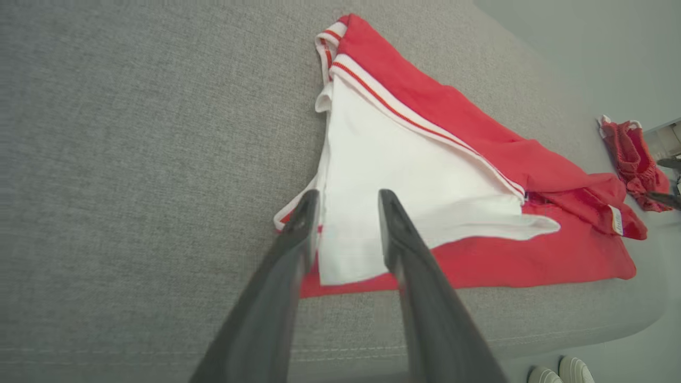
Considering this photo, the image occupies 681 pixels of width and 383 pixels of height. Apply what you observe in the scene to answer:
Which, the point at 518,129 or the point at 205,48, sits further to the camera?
the point at 518,129

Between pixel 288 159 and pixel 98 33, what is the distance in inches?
4.75

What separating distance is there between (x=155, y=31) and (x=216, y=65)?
3.7 cm

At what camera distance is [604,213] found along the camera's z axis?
0.28 m

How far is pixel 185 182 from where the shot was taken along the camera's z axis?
13.3 cm

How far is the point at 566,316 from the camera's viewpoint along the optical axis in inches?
9.86

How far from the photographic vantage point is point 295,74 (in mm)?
175

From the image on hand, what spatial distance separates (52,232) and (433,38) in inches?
12.85

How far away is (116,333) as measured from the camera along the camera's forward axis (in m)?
0.11

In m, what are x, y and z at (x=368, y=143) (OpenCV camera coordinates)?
(0.018, -0.025, 0.162)

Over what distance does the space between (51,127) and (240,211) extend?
0.09m

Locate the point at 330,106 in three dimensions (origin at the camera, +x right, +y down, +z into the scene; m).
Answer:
(-0.006, -0.047, 0.160)

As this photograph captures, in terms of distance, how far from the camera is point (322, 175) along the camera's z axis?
14.5cm

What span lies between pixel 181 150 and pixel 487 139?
0.727 feet

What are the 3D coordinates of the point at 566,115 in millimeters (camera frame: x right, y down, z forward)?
(344, -102, 380)

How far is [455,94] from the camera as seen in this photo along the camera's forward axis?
21.3cm

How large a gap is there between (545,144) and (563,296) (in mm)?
171

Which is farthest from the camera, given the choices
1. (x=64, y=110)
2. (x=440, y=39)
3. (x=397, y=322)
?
(x=440, y=39)

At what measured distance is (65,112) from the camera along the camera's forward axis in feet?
0.38

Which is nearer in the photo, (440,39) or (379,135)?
(379,135)

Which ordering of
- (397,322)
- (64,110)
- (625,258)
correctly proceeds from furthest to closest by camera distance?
1. (625,258)
2. (397,322)
3. (64,110)

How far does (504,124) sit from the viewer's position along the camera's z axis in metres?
0.27
